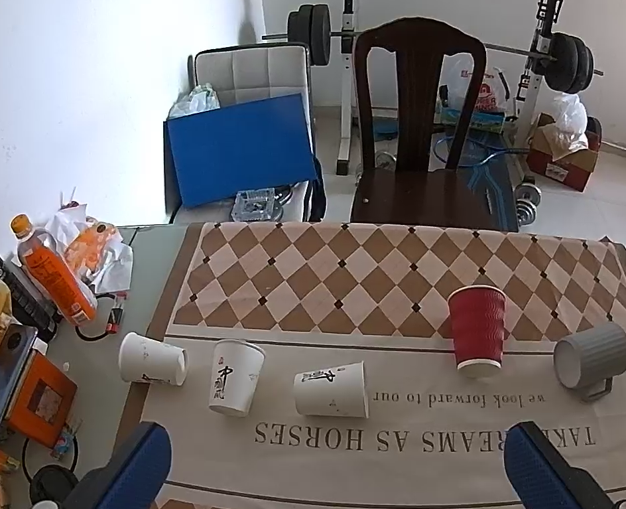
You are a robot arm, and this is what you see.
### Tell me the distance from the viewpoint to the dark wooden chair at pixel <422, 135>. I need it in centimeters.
about 131.2 cm

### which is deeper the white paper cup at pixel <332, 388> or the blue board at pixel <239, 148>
the blue board

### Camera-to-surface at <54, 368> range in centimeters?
about 50.7 cm

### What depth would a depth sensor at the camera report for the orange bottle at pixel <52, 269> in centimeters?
about 54.0 cm

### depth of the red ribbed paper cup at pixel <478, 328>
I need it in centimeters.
about 51.3 cm

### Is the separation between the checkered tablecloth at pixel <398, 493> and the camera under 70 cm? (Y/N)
Y

